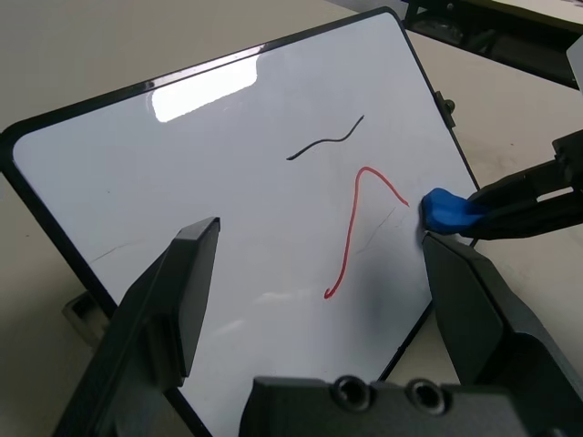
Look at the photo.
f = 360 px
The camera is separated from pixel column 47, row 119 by 123 mm.
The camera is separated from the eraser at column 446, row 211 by 253 mm.
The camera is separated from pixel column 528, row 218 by 231 mm.
